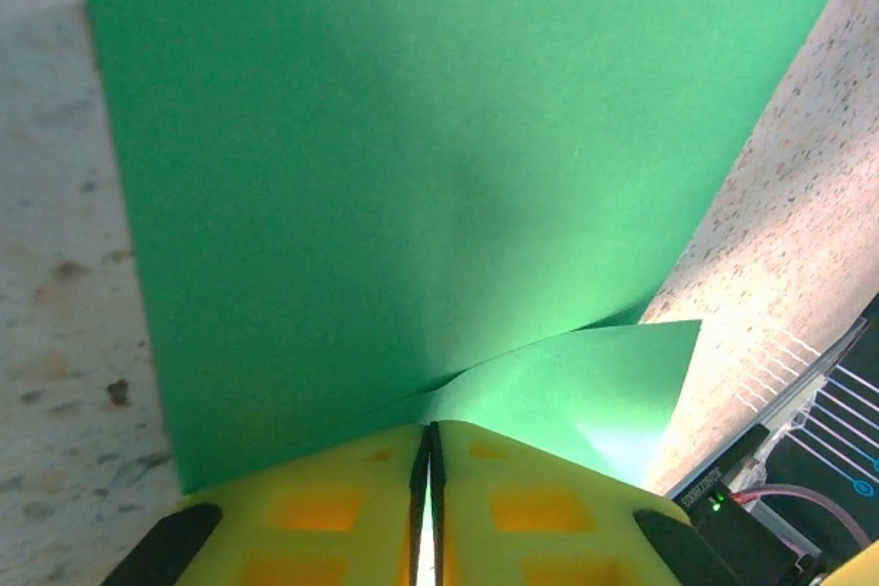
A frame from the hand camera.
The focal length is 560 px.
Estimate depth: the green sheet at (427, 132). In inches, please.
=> 2.2 inches
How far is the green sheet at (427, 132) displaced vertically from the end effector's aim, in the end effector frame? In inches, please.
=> Up 2.2 inches
